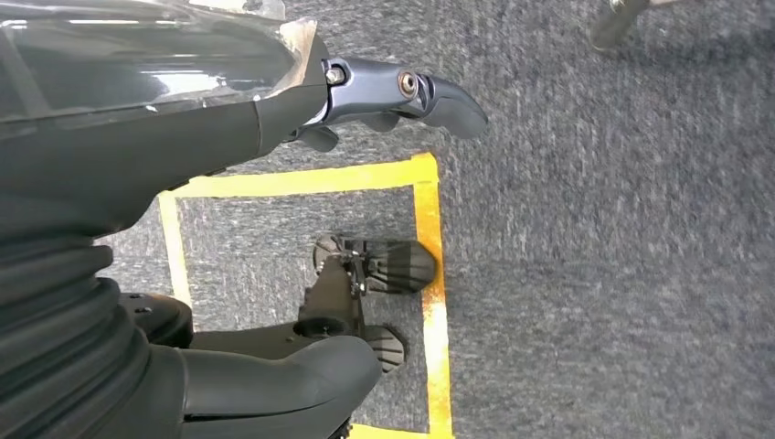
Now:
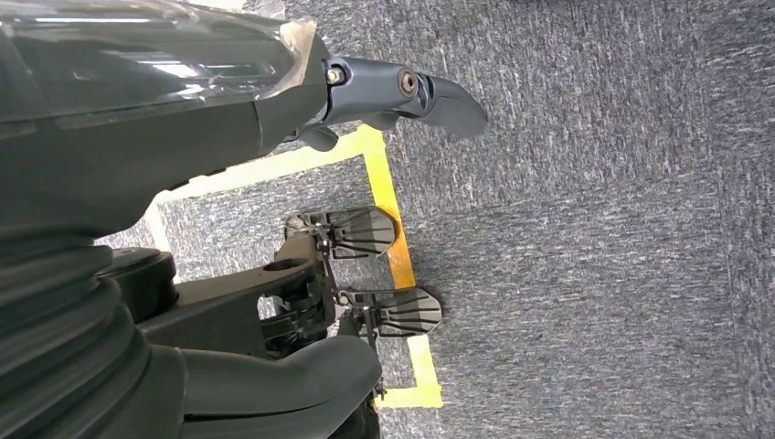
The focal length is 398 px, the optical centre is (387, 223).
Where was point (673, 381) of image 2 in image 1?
out of view
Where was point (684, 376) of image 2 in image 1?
out of view
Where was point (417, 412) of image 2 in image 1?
out of view
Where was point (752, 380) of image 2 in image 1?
out of view
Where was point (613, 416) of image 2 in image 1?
out of view
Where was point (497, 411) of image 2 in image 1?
out of view
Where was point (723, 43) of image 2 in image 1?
out of view
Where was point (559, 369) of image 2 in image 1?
out of view
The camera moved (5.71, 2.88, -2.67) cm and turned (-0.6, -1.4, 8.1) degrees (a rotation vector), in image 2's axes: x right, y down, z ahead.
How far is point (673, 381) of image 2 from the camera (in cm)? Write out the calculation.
Same point in image 1: out of view, so can't triangulate
Depth by eye ≈ 39.7 cm
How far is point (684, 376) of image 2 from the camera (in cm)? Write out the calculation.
Same point in image 1: out of view, so can't triangulate
Depth by eye ≈ 39.2 cm
